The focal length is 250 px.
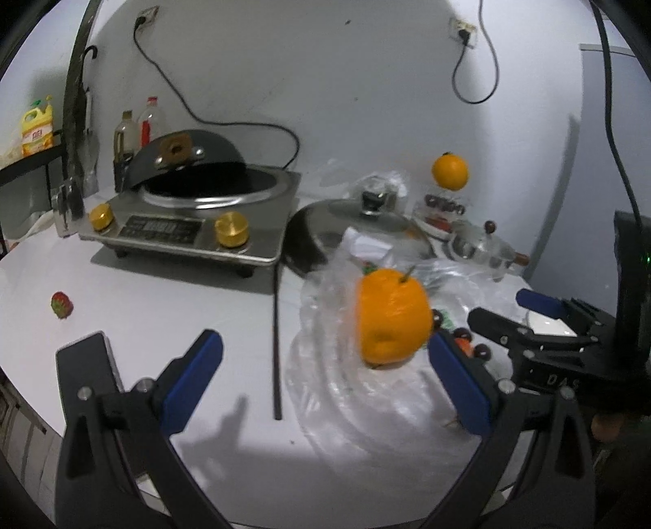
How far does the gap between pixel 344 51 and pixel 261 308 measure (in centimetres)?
65.0

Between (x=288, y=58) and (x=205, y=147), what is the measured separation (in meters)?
0.355

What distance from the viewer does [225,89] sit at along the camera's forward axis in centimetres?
52.2

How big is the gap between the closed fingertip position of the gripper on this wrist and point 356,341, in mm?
56

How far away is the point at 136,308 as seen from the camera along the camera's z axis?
0.238 m

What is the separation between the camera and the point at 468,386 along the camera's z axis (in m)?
0.070

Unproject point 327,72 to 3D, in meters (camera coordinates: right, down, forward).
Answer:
(0.009, -0.498, 0.511)

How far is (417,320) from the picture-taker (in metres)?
0.212

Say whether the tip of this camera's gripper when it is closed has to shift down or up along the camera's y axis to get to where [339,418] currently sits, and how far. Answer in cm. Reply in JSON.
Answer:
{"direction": "down", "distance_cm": 8.0}

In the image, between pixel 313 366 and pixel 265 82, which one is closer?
pixel 313 366

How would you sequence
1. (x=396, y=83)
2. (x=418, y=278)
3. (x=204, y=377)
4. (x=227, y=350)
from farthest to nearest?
(x=396, y=83)
(x=418, y=278)
(x=227, y=350)
(x=204, y=377)

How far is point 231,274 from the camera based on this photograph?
330mm

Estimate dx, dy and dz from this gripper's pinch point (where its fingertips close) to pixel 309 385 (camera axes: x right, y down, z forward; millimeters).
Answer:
(-11, 61, 48)

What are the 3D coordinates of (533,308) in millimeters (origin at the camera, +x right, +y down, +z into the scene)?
(200, 43, 174)

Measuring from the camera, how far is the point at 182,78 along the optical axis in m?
0.484

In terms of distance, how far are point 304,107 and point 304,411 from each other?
65.7 centimetres

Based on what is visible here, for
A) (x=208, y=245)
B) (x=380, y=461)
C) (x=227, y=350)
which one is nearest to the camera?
(x=380, y=461)

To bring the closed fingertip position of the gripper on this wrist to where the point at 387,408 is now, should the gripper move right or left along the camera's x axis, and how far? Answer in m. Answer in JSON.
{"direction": "right", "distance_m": 0.046}

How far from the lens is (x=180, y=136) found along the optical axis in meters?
0.182

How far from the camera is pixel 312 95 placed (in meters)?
0.545

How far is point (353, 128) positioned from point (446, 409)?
0.643m

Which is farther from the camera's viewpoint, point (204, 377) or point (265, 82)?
point (265, 82)

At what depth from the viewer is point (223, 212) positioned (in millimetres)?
311

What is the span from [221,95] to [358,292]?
0.660 m

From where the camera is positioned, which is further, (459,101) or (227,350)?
(459,101)

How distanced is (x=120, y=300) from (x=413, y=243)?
456 millimetres

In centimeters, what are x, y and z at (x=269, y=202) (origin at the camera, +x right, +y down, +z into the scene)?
(-8.2, -9.1, 36.1)
